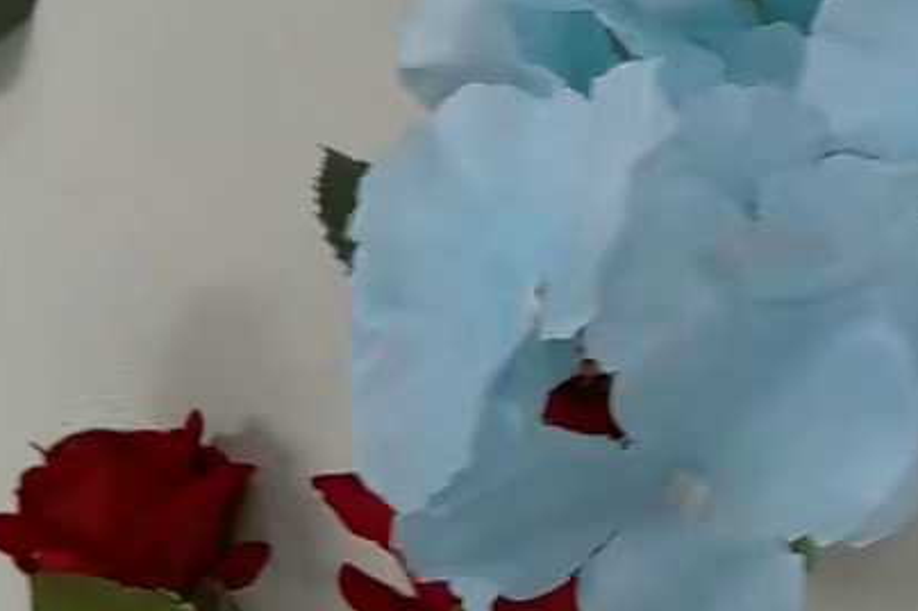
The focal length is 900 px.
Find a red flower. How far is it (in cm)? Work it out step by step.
Location: (176, 509)
Edges: (110, 429), (134, 584)
Size in pixels = √((134 − 110)² + (584 − 429)²) = 157 px
Real size ≈ 4.9 cm
Depth = focal length × real size ÷ size in pixels = 900 × 4.9 ÷ 157 = 28.1 cm
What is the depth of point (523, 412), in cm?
11.1
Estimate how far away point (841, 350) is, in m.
0.093
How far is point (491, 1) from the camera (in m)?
0.134
